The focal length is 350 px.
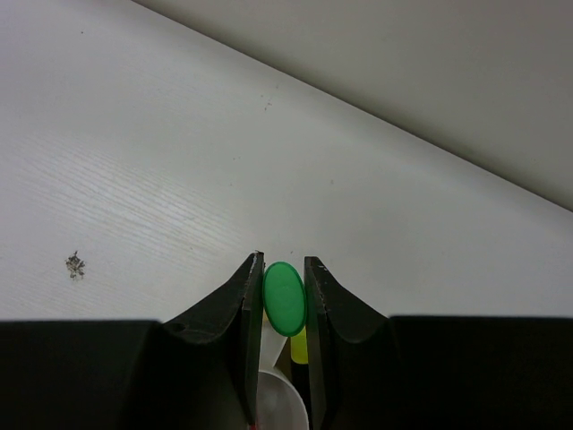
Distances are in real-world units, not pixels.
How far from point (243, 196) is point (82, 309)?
6.49 inches

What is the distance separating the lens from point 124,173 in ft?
1.04

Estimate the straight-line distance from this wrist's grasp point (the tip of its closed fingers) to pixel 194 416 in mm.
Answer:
101

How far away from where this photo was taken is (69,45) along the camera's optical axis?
1.105ft

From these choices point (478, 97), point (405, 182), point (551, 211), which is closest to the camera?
point (478, 97)

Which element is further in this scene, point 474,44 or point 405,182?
point 405,182

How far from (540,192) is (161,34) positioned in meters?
0.45

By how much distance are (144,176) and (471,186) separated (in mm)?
335

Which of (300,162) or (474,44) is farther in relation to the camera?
(300,162)

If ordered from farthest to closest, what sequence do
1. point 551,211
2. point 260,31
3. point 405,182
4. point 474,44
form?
point 551,211, point 405,182, point 260,31, point 474,44

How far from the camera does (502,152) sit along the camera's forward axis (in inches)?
14.37

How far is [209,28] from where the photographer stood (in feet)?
1.19

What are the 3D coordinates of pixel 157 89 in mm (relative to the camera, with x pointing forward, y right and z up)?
(342, -123, 121)

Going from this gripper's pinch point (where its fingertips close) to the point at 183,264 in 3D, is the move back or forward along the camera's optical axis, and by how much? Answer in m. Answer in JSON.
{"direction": "forward", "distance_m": 0.160}

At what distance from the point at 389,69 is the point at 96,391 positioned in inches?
13.65

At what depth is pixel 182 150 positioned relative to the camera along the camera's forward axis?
0.33m

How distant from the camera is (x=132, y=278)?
0.30 meters

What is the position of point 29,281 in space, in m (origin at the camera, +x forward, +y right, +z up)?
(0.285, -0.207, -0.056)

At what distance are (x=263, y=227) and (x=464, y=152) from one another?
240 mm

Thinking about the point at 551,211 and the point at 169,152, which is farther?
the point at 551,211

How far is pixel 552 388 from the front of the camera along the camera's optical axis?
3.0cm

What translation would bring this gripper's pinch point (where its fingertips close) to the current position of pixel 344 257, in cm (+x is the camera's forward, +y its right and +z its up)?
(18.7, 5.8, -2.1)

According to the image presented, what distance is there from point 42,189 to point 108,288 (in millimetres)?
105

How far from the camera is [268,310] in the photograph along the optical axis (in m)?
0.12

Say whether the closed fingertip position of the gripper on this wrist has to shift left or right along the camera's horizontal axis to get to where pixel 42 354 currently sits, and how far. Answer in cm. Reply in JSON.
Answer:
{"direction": "left", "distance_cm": 2.2}

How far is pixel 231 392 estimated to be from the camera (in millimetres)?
60

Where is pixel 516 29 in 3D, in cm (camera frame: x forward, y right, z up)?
(24.4, 16.3, 12.9)
